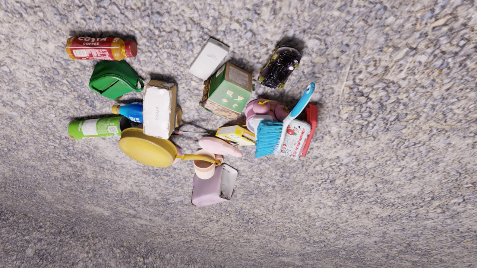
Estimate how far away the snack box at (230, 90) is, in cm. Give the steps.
Edges: (239, 67), (214, 114)
Real size ≈ 14.0 cm
Size in the image = √((239 - 214)² + (114 - 67)²) = 53 px
Focal length ≈ 340 px
Depth = focal length × real size / size in the image = 340 × 14.0 / 53 = 89.8 cm
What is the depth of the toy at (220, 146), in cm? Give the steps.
Edges: (198, 143), (241, 151)
Real size ≈ 15.1 cm
Size in the image = √((241 - 198)² + (151 - 143)²) = 44 px
Depth = focal length × real size / size in the image = 340 × 15.1 / 44 = 116.7 cm
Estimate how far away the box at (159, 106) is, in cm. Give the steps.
Edges: (160, 80), (158, 137)
Real size ≈ 16.8 cm
Size in the image = √((160 - 158)² + (137 - 80)²) = 57 px
Depth = focal length × real size / size in the image = 340 × 16.8 / 57 = 100.2 cm
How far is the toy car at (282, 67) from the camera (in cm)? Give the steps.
Edges: (292, 47), (267, 86)
Real size ≈ 11.6 cm
Size in the image = √((292 - 267)² + (86 - 47)²) = 46 px
Depth = focal length × real size / size in the image = 340 × 11.6 / 46 = 85.7 cm
